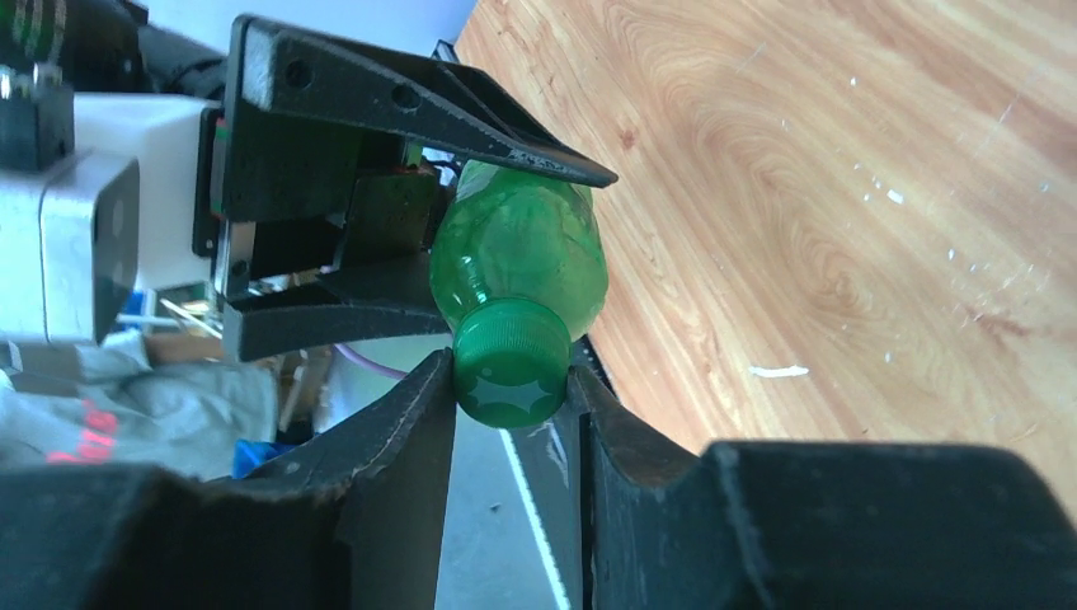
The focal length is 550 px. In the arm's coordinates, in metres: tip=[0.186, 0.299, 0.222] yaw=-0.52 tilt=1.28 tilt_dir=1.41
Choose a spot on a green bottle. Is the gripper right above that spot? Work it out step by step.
Green bottle: at (517, 261)
Where the gripper would land: (832, 397)
Offset right in the image ≈ -0.001 m
Offset up in the image ≈ 0.032 m
Image right, in the arm's axes = (cos(yaw), sin(yaw)) = (cos(-0.52), sin(-0.52)) = (0.868, -0.497)
Image up, in the arm's axes = (-sin(yaw), cos(yaw)) = (0.497, 0.868)
Move = offset right × image right + offset up × image up = -0.001 × (0.868, -0.497) + 0.032 × (0.497, 0.868) = (0.015, 0.028) m
Target = tip + move = (0.186, 0.299) + (0.015, 0.028) = (0.201, 0.327) m
Length of the move = √(0.015² + 0.028²) = 0.032 m
Lined up (within 0.02 m)? 0.032 ≥ 0.02, so no
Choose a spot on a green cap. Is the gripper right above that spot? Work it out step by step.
Green cap: at (513, 342)
Where the gripper would land: (832, 397)
Offset right in the image ≈ 0.017 m (measured parallel to the ground, though from here the point appears left of the landing spot)
Offset up in the image ≈ 0.004 m
Image right, in the arm's axes = (cos(yaw), sin(yaw)) = (cos(-0.52), sin(-0.52)) = (0.868, -0.497)
Image up, in the arm's axes = (-sin(yaw), cos(yaw)) = (0.497, 0.868)
Move = offset right × image right + offset up × image up = 0.017 × (0.868, -0.497) + 0.004 × (0.497, 0.868) = (0.017, -0.005) m
Target = tip + move = (0.186, 0.299) + (0.017, -0.005) = (0.203, 0.294) m
Length of the move = √(0.017² + (-0.005)²) = 0.018 m
Lined up (within 0.02 m)? 0.018 < 0.02, so yes
